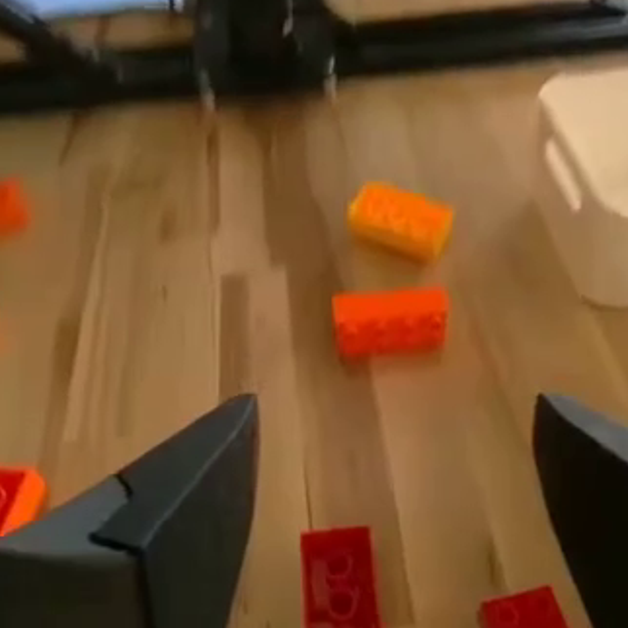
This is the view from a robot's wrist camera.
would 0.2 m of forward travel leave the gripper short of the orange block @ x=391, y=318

Yes.

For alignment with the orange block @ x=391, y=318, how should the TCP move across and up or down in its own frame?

Right 0.016 m and down 0.074 m.

